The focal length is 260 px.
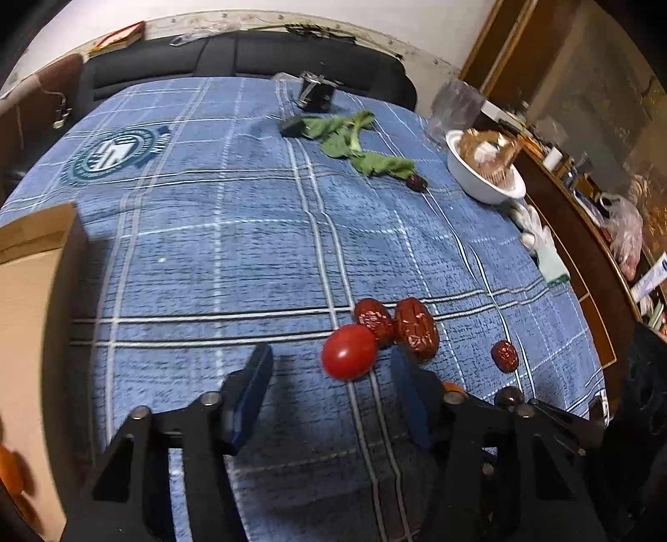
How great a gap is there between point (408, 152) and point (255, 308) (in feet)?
1.09

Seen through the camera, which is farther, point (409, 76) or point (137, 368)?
point (409, 76)

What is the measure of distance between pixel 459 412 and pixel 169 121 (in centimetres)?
41.5

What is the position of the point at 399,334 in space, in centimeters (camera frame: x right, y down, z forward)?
(4.1, 3.3, 15.0)

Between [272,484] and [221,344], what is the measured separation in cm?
8.2

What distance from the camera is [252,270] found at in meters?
0.16

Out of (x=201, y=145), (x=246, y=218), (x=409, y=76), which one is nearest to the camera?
(x=246, y=218)

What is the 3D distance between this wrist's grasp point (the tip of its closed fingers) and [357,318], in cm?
3.0

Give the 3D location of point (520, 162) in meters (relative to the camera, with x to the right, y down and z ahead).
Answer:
(0.625, -0.390, 0.611)

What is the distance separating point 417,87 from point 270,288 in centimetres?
156.1

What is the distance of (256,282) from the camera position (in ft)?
0.52

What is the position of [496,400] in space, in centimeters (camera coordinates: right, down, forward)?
(12.6, 9.2, 15.1)

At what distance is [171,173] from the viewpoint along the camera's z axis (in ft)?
0.63

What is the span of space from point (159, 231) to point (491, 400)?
0.28 m

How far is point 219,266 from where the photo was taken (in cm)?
15.7

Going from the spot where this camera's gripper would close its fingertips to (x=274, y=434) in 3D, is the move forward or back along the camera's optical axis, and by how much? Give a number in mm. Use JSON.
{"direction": "back", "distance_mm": 18}

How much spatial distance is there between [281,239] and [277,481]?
0.15 metres

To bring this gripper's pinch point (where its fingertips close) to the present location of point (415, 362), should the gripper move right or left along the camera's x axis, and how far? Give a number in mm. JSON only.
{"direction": "right", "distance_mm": 36}

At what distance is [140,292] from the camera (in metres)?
0.13

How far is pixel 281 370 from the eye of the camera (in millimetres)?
133

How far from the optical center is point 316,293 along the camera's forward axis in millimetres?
166

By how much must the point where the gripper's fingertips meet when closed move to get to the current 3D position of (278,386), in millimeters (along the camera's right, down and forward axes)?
(-29, 22, -3)

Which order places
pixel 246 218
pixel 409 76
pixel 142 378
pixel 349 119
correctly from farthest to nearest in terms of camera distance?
pixel 409 76 > pixel 349 119 > pixel 246 218 > pixel 142 378

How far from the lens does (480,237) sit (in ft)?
0.87

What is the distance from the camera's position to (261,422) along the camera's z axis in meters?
0.11

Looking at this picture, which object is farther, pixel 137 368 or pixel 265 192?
pixel 265 192

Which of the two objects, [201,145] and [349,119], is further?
[349,119]
